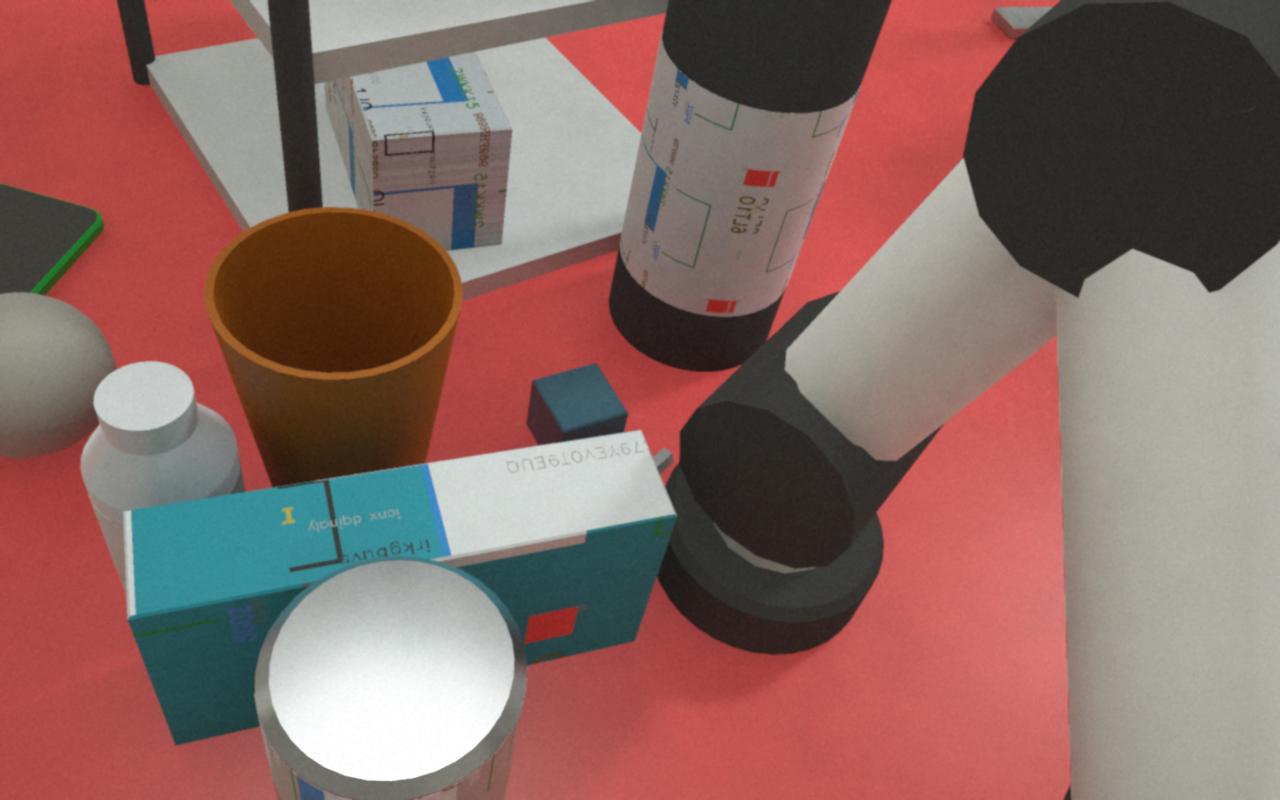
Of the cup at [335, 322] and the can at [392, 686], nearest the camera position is the can.
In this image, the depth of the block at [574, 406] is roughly 46.9 cm.
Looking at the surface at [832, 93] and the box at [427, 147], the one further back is the box at [427, 147].
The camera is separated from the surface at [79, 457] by 44.7 cm.
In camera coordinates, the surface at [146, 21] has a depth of 59.3 cm.
